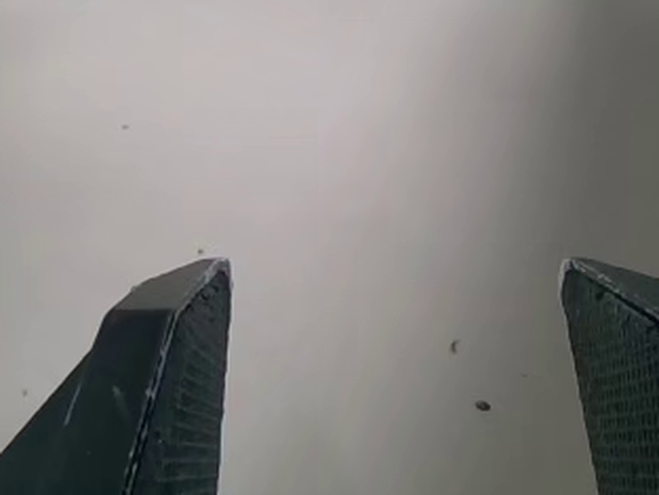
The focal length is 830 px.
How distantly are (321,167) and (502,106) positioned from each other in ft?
0.17

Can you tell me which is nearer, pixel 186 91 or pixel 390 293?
pixel 390 293

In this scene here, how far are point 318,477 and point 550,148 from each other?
0.10 meters

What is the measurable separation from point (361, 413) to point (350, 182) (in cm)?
6.0

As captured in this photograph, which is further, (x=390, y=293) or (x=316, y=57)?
(x=316, y=57)

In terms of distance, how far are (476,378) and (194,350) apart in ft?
0.28

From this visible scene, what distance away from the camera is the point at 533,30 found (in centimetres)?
23.3

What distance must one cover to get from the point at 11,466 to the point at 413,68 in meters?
0.17

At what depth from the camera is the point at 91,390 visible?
72 mm

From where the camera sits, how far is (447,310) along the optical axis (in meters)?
0.17

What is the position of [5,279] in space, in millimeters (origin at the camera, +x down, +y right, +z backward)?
(7, -67, -173)

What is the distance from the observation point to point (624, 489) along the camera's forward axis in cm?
8.8

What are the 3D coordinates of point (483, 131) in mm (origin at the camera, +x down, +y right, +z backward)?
(-29, 38, -206)

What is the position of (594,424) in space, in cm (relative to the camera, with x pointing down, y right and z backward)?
(2.1, 3.2, -10.1)

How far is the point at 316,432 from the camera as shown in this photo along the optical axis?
0.15m

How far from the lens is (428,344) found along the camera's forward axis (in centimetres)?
16.6

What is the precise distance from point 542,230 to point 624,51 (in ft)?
0.24

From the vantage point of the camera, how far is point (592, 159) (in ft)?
0.66

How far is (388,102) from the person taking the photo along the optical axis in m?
0.21

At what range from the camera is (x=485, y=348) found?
16.6 cm
